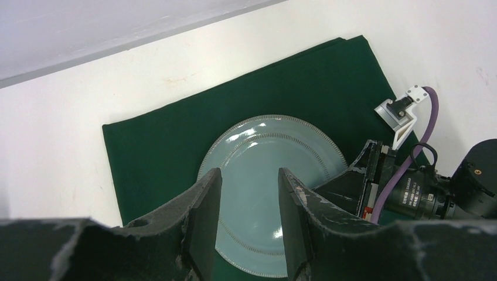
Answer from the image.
Camera view: the green cloth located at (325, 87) left or right of the gripper? Answer in a sentence. -> I'm going with right.
The blue plate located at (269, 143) within 120 mm of the fingers' ends? True or false? -> false
How much does the wrist need to advance for the fingertips to be even with the green cloth, in mm? A rough figure will do. Tell me briefly. -> Something like 240 mm.
